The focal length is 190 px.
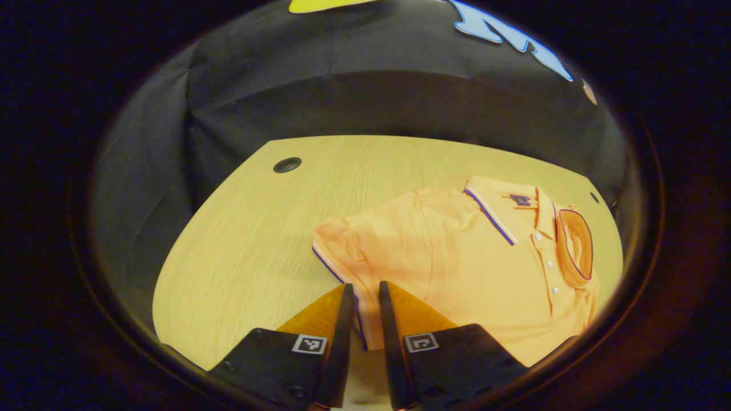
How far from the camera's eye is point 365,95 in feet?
1.098

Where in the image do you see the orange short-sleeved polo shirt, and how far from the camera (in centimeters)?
[457, 257], 16.9 centimeters

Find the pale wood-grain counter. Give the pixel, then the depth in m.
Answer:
(240, 252), 0.180 m

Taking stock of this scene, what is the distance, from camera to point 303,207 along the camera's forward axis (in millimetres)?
236

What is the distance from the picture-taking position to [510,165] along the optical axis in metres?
0.313

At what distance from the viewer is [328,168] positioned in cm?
30.4

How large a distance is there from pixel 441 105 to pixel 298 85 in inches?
13.55

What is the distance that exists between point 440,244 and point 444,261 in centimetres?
2.2

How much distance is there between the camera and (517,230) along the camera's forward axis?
0.599 ft

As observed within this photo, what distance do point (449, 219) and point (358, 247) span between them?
0.115 metres

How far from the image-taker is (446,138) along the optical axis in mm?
386

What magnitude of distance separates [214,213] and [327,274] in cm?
23.2

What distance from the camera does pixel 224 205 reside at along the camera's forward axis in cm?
24.1

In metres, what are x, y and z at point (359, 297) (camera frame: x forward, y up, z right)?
(0.133, -0.081, -0.005)

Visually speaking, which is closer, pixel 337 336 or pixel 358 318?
pixel 337 336

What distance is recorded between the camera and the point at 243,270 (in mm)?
163

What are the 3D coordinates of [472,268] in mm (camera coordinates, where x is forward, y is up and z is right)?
(158, -69, 112)

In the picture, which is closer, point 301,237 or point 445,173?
point 301,237

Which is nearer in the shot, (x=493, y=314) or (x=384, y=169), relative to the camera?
(x=493, y=314)

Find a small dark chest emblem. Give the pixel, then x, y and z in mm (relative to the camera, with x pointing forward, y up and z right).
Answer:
[521,200], at (226, 19, 267)
